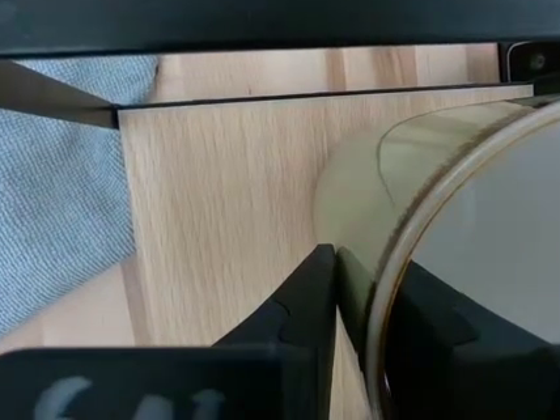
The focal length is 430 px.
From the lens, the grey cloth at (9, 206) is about 19.5 cm away.
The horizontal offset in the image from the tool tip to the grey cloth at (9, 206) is 15.1 cm to the left.
